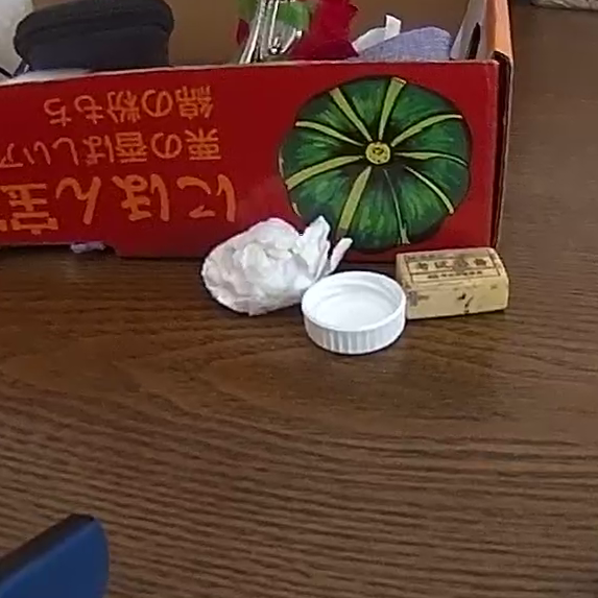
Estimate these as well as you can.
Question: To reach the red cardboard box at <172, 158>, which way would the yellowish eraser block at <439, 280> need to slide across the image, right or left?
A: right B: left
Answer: B

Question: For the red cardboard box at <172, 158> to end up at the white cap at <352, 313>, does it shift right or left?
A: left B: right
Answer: B

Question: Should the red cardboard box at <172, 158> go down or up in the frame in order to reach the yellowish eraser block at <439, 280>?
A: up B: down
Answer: B

